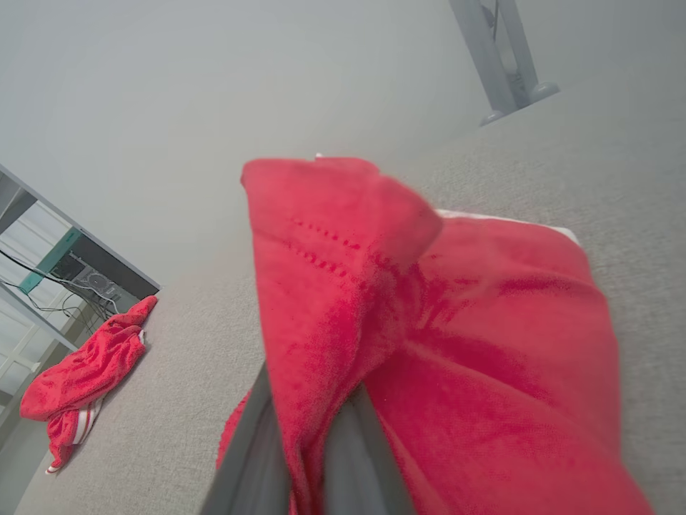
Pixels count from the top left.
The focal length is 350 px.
- Which one is more in the foreground, the point at (667, 21) or the point at (536, 143)?
- The point at (536, 143)
- Find the real distance, not the image one, between the point at (513, 342) and the point at (536, 143). [centimeters]
- Roughly 20.1cm
- Is the gap between the camera and the point at (237, 56) smaller than 80cm?
- Yes
- For this image, is the point at (513, 342) less than 6.4cm away from the camera?
- No
